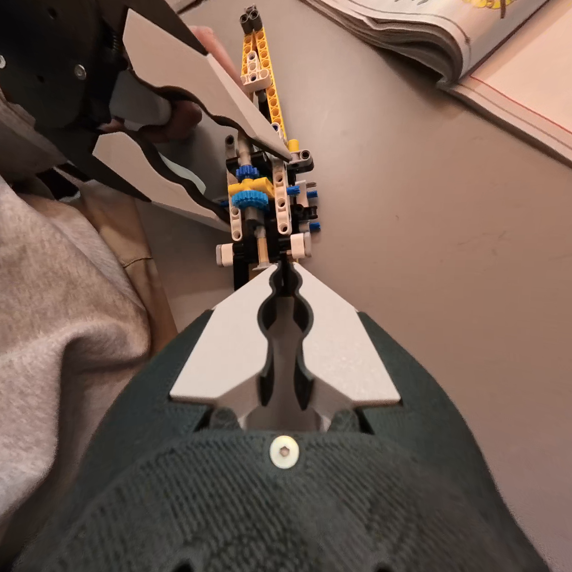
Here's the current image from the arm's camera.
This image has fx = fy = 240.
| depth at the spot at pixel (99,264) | 24 centimeters |
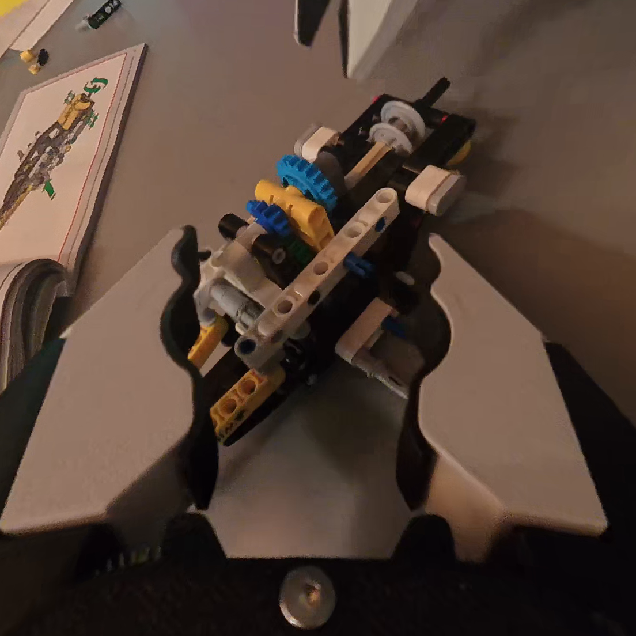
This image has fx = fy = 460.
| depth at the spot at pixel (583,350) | 14 centimeters |
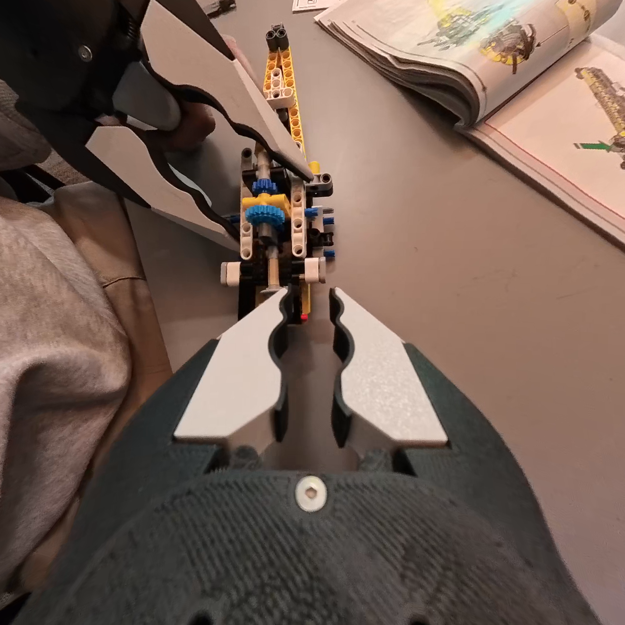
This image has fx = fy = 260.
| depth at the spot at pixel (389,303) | 18 centimeters |
